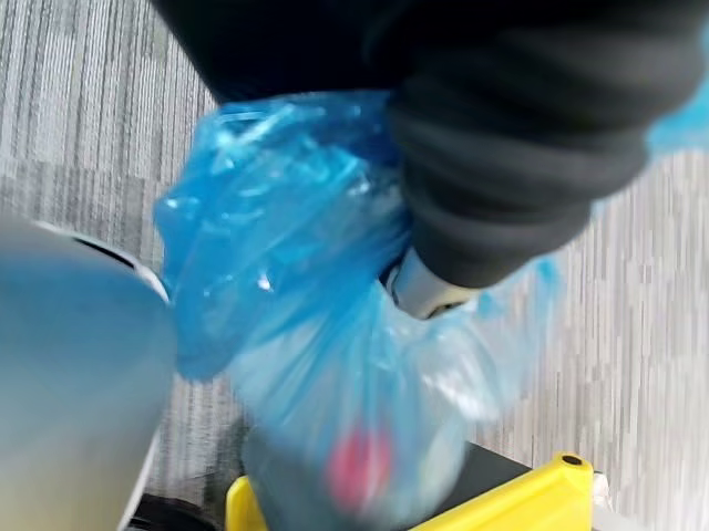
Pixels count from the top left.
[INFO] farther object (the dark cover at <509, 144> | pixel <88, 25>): pixel <88, 25>
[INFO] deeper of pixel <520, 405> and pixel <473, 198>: pixel <520, 405>
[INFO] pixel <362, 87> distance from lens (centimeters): 7.0
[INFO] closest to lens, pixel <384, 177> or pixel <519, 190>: pixel <519, 190>
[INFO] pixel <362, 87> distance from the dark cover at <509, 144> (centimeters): 3.3
